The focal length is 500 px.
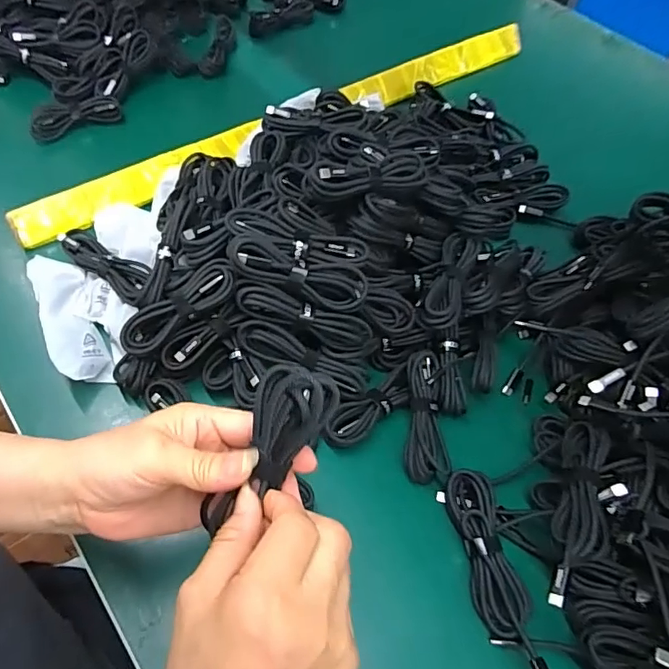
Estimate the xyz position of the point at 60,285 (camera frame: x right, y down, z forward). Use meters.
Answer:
(-0.256, -0.044, 0.447)

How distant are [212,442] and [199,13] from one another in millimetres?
778

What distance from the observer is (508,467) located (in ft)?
1.410

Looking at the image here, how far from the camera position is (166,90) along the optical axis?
73.6 centimetres

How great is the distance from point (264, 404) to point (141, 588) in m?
0.221

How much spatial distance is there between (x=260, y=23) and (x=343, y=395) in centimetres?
66.3

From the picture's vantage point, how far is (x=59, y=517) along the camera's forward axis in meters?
0.255

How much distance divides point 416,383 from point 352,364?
5.8 cm

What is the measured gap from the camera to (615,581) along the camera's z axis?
35.5cm

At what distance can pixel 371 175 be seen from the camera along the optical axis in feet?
1.475

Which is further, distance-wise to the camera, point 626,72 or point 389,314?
point 626,72

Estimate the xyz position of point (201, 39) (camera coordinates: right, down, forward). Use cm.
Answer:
(-20.8, -44.6, 79.4)

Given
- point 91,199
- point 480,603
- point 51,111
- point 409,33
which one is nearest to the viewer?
point 480,603

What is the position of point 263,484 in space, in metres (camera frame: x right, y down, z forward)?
(-0.037, 0.077, 0.247)

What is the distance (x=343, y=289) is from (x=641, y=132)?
0.809 meters

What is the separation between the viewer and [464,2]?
90.0cm

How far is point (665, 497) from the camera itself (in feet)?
1.203

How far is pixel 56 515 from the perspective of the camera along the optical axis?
0.255 meters

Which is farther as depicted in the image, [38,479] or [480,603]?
[480,603]

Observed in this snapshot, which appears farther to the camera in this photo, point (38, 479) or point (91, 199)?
point (91, 199)

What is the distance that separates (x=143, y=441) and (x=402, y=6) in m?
0.900

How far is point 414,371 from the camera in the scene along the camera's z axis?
435 millimetres

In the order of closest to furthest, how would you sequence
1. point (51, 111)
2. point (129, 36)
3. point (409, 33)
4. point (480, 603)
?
point (480, 603) < point (51, 111) < point (129, 36) < point (409, 33)
